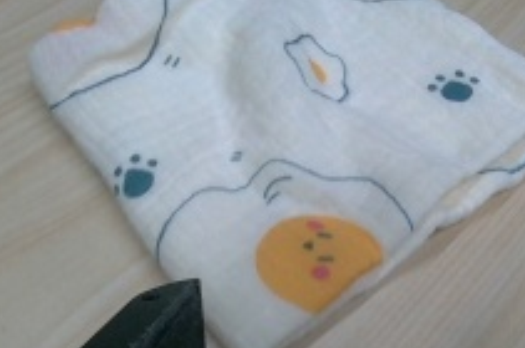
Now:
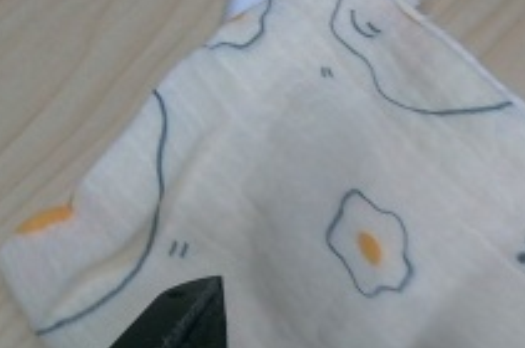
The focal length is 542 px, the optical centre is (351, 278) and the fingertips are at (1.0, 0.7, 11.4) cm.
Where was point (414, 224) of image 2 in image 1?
[352, 64]
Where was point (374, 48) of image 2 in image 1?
out of view
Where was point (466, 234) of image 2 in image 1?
[391, 72]
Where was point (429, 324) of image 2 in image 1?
[360, 121]
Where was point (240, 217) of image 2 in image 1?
[221, 44]
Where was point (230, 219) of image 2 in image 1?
[213, 44]
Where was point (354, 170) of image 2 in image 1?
[311, 25]
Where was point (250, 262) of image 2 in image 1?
[225, 72]
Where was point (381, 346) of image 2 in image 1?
[323, 126]
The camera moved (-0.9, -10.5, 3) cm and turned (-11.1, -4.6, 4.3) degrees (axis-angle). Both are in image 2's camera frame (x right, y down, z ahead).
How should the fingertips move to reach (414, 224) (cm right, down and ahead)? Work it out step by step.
Same point in image 1: (352, 64)
Lens distortion: small
Without the rotation = (352, 64) rotated by (11.1, 4.6, -4.3) degrees = (376, -71)
Parallax in y = -71 - 224 = -295 px
Pixels from centre = -71 - 278 = -349 px
Depth = (focal length * move down - pixels from centre * move ahead) / parallax = (542 * (-10.5) - (-349) * 3) / (-295) = (-5691 - (-1047)) / (-295) = -4644 / (-295) = 15.7 cm
Right of the camera = (x - centre x) * depth / focal length = (414 - 351) * 15.7 / 542 = 1.8 cm
Down from the camera = (y - centre y) * depth / focal length = (224 - 278) * 15.7 / 542 = -1.6 cm
Offset = (right, down, depth) - fingertips = (1.8, -1.6, 15.7) - (1.0, 0.7, 11.4) = (0.8, -2.3, 4.3) cm
Is that point where the fingertips would close? no
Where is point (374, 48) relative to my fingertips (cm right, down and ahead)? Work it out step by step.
Same point in image 1: out of view, so can't triangulate
Depth ~ 17.2 cm
Right of the camera = (x - centre x) * depth / focal length = (374 - 351) * 17.2 / 542 = 0.7 cm
Down from the camera = (y - centre y) * depth / focal length = (48 - 278) * 17.2 / 542 = -7.3 cm
Offset = (right, down, depth) - fingertips = (0.7, -7.3, 17.2) - (1.0, 0.7, 11.4) = (-0.3, -8.0, 5.8) cm
Is that point where the fingertips would close? no
